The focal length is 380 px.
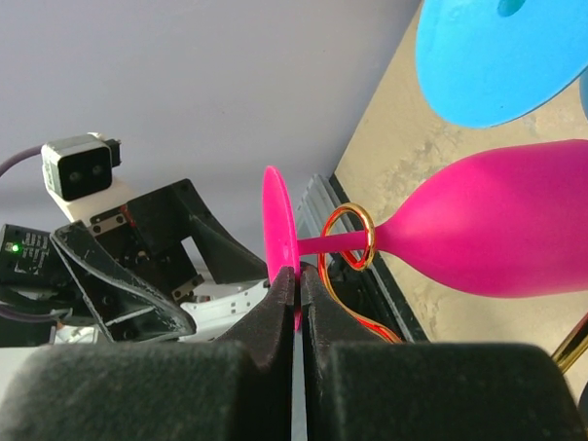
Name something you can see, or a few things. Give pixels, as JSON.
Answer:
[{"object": "gold ring", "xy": [369, 238]}]

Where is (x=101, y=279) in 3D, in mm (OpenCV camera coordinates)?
(-142, 44, 282)

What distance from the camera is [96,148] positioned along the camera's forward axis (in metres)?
0.297

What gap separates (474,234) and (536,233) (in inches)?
0.95

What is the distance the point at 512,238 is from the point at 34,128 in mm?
668

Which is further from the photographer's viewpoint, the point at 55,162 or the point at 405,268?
the point at 405,268

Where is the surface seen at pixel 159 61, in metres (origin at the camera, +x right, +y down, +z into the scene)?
(-0.200, -0.235, 0.573)

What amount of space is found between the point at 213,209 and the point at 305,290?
2.268ft

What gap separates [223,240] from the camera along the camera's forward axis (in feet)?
1.053

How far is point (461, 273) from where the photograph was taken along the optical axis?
0.170m

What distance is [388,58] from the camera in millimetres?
652

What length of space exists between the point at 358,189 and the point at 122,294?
17.87 inches

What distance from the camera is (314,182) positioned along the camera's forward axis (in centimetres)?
78.3

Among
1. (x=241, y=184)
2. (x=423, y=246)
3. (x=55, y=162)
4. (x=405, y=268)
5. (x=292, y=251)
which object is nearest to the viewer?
(x=292, y=251)

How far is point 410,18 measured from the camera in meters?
0.613

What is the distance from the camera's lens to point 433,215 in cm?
17.2

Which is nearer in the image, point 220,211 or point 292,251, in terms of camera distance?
point 292,251

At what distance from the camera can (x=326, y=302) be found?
0.103m
